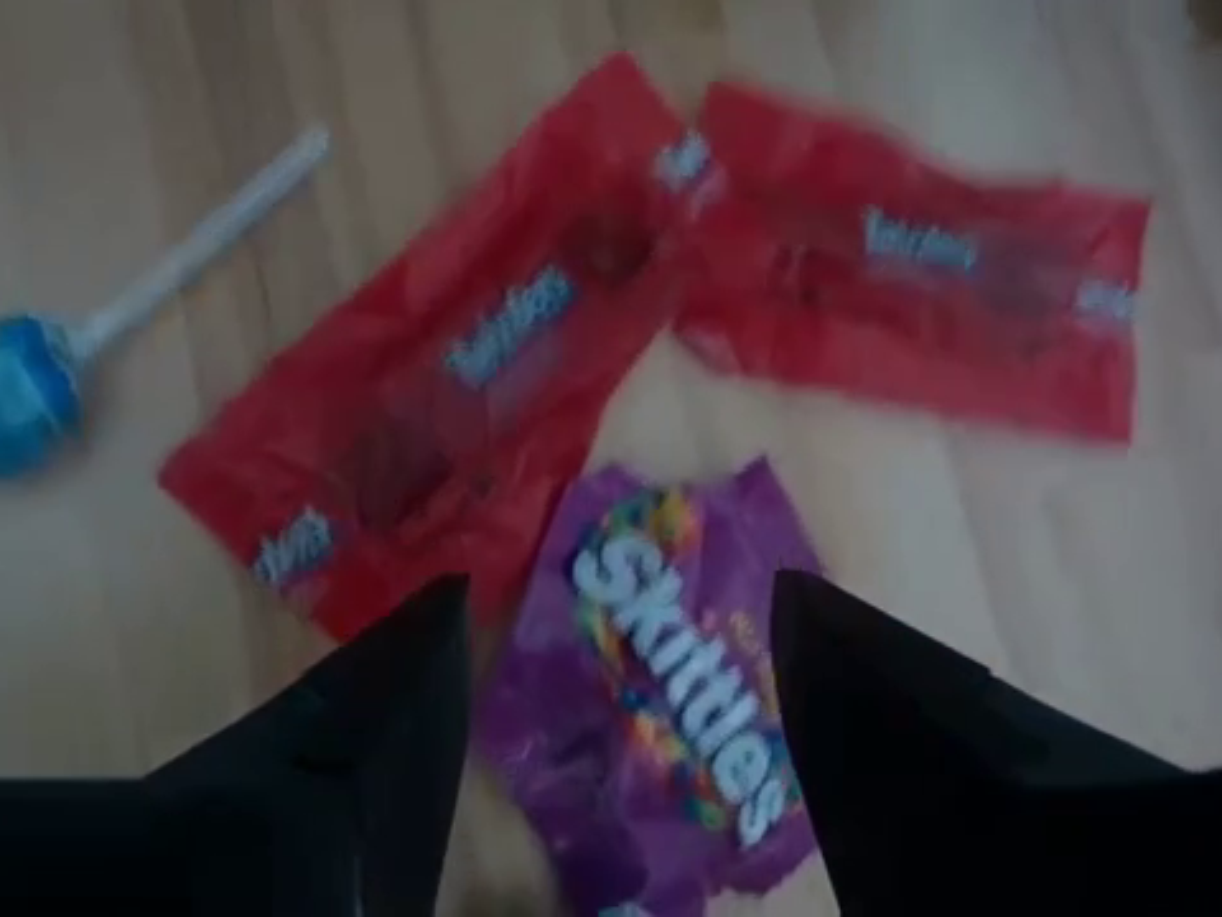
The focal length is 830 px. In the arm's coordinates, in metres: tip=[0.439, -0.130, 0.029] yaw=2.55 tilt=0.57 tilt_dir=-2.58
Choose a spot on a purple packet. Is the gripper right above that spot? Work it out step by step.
Purple packet: at (627, 729)
Where the gripper would land: (543, 603)
Error right in the image ≈ 0.014 m
Error up in the image ≈ -0.021 m
Image right, in the arm's axes = (cos(yaw), sin(yaw)) = (cos(2.55), sin(2.55)) = (-0.830, 0.558)
Image up, in the arm's axes = (-sin(yaw), cos(yaw)) = (-0.558, -0.830)
Move = error right * image right + error up * image up = 0.014 * (-0.830, 0.558) + (-0.021) * (-0.558, -0.830) = (0.000, 0.025) m
Target = tip + move = (0.439, -0.130) + (0.000, 0.025) = (0.439, -0.105) m
Distance to move = sqrt(0.000^2 + 0.025^2) = 0.025 m
Lined up (within 0.02 m)? 0.025 >= 0.02, so no
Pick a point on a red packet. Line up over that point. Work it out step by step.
Red packet: at (920, 289)
Where the gripper would land: (543, 603)
Error right in the image ≈ 0.080 m
Error up in the image ≈ 0.064 m
Image right, in the arm's axes = (cos(yaw), sin(yaw)) = (cos(2.55), sin(2.55)) = (-0.830, 0.558)
Image up, in the arm's axes = (-sin(yaw), cos(yaw)) = (-0.558, -0.830)
Move = error right * image right + error up * image up = 0.080 * (-0.830, 0.558) + 0.064 * (-0.558, -0.830) = (-0.102, -0.008) m
Target = tip + move = (0.439, -0.130) + (-0.102, -0.008) = (0.337, -0.138) m
Distance to move = sqrt((-0.102)^2 + (-0.008)^2) = 0.102 m
Already lined up (within 0.02 m)? 0.102 >= 0.02, so no
